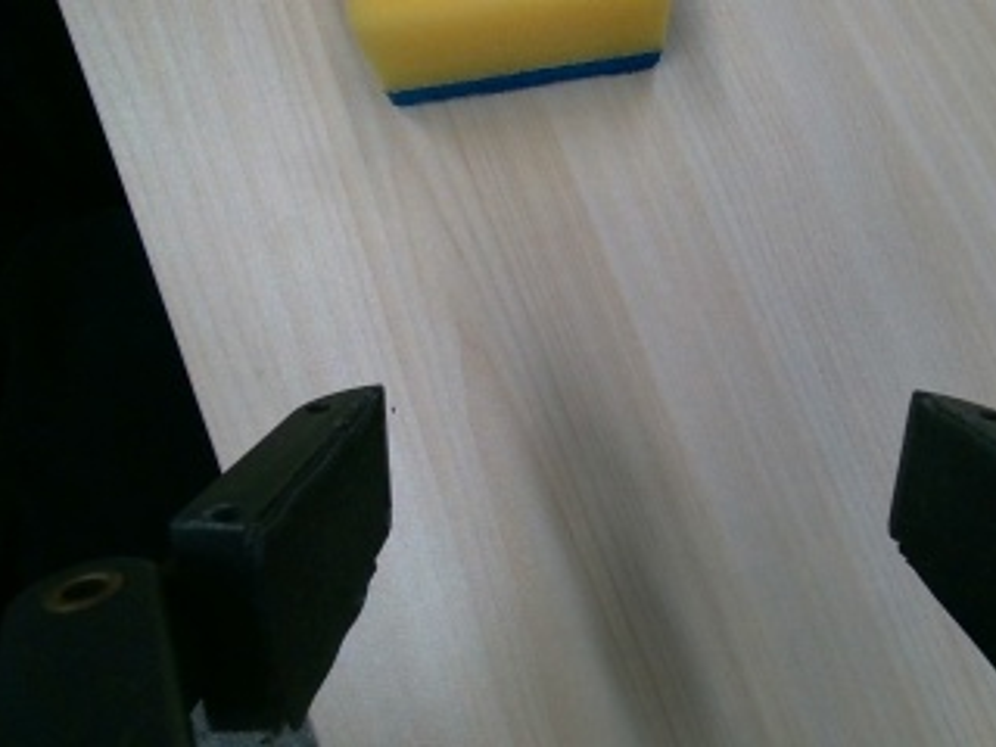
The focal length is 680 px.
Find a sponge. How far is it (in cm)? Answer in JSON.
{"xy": [449, 48], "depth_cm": 14.8}
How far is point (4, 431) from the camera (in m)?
0.247
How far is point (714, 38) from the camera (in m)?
0.171
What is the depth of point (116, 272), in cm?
26.8
